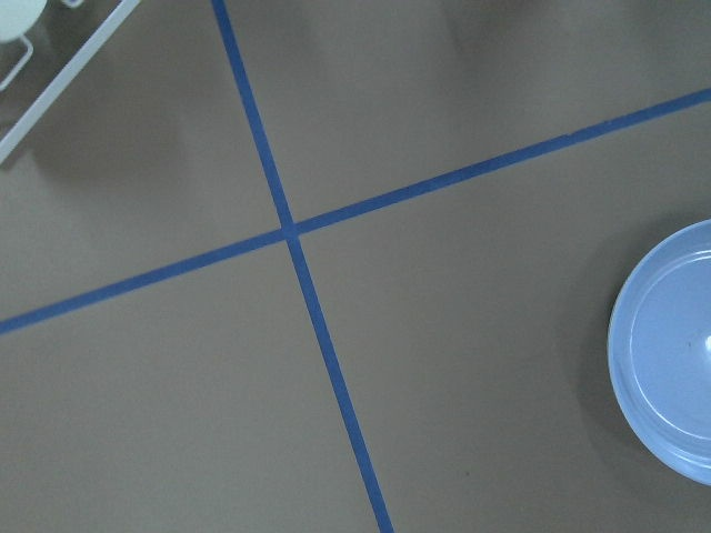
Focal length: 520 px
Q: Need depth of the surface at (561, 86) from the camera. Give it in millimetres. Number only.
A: 412
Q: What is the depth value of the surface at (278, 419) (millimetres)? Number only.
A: 402
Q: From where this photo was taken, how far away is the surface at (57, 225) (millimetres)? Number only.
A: 406
